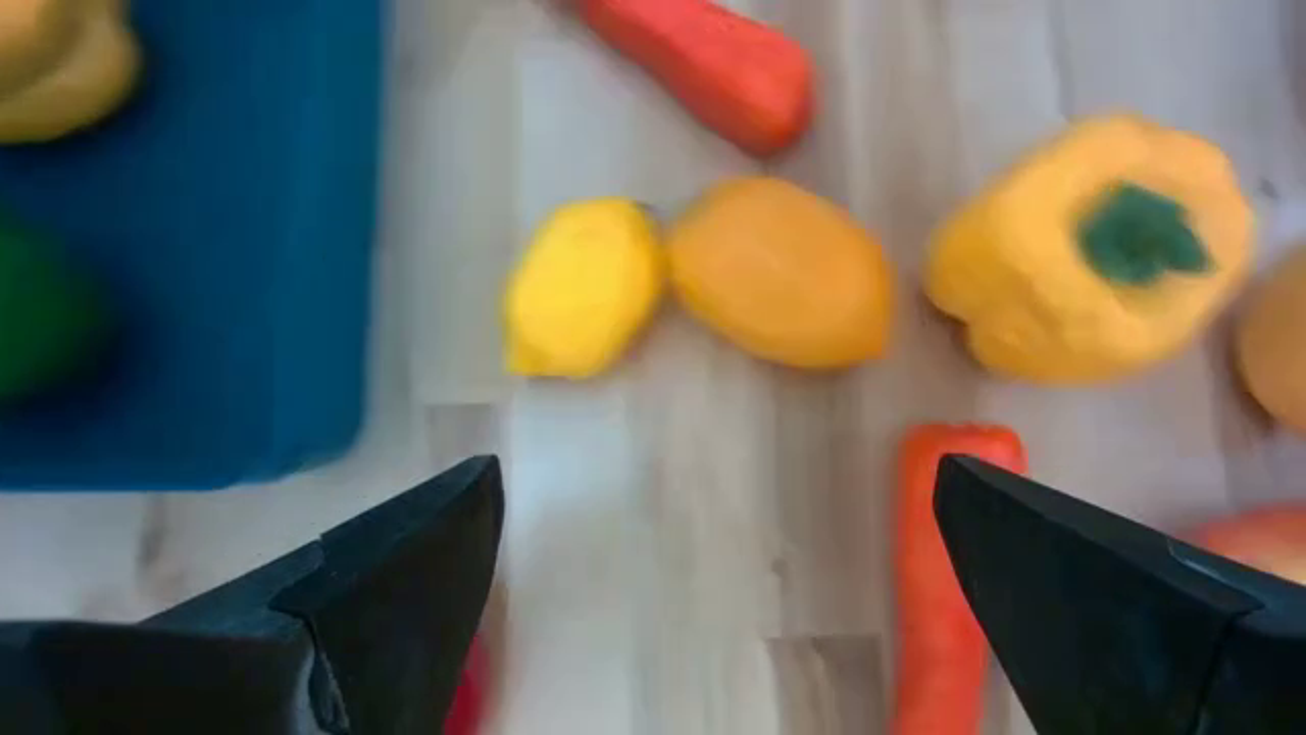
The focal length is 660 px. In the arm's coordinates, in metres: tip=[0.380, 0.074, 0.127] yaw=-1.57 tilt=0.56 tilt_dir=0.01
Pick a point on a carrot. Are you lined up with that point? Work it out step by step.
Carrot: pixel (941, 635)
Spot straight below the gripper: (691, 506)
Gap right in the picture: about 0.074 m
Gap up in the picture: about -0.039 m
Picture right, in the arm's axes = (cos(yaw), sin(yaw)) = (cos(-1.57), sin(-1.57)) = (0.001, -1.000)
Picture up, in the arm's axes = (-sin(yaw), cos(yaw)) = (1.000, 0.001)
Move = gap right * picture right + gap up * picture up = 0.074 * (0.001, -1.000) + (-0.039) * (1.000, 0.001) = (-0.039, -0.074) m
Goal = tip + move = (0.380, 0.074) + (-0.039, -0.074) = (0.341, 0.000) m
Length of the move = sqrt((-0.039)^2 + (-0.074)^2) = 0.084 m
Lined up (within 0.02 m)? 0.084 >= 0.02, so no
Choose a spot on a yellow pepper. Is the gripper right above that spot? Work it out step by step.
Yellow pepper: pixel (1086, 266)
Spot straight below the gripper: (691, 506)
Gap right in the picture: about 0.106 m
Gap up in the picture: about 0.062 m
Picture right, in the arm's axes = (cos(yaw), sin(yaw)) = (cos(-1.57), sin(-1.57)) = (0.001, -1.000)
Picture up, in the arm's axes = (-sin(yaw), cos(yaw)) = (1.000, 0.001)
Move = gap right * picture right + gap up * picture up = 0.106 * (0.001, -1.000) + 0.062 * (1.000, 0.001) = (0.062, -0.106) m
Goal = tip + move = (0.380, 0.074) + (0.062, -0.106) = (0.442, -0.032) m
Length of the move = sqrt(0.062^2 + (-0.106)^2) = 0.123 m
Lined up (within 0.02 m)? 0.123 >= 0.02, so no
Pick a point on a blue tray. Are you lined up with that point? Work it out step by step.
Blue tray: pixel (207, 201)
Spot straight below the gripper: (691, 506)
Gap right in the picture: about -0.187 m
Gap up in the picture: about 0.116 m
Picture right, in the arm's axes = (cos(yaw), sin(yaw)) = (cos(-1.57), sin(-1.57)) = (0.001, -1.000)
Picture up, in the arm's axes = (-sin(yaw), cos(yaw)) = (1.000, 0.001)
Move = gap right * picture right + gap up * picture up = -0.187 * (0.001, -1.000) + 0.116 * (1.000, 0.001) = (0.116, 0.187) m
Goal = tip + move = (0.380, 0.074) + (0.116, 0.187) = (0.496, 0.261) m
Length of the move = sqrt(0.116^2 + 0.187^2) = 0.220 m
Lined up (within 0.02 m)? 0.220 >= 0.02, so no
